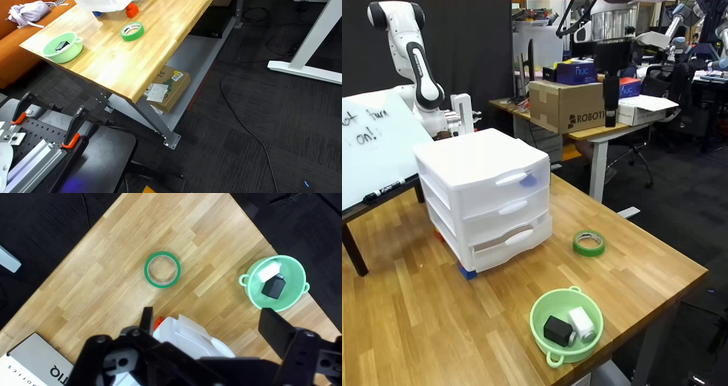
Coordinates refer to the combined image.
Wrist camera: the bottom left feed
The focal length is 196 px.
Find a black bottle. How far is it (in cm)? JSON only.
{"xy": [274, 287], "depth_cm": 54.0}
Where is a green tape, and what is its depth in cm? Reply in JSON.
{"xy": [177, 269], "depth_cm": 52.7}
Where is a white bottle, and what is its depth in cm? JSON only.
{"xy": [268, 271], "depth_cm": 53.1}
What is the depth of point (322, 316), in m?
0.62
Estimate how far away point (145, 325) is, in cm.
12.8
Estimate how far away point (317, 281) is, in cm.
142.6
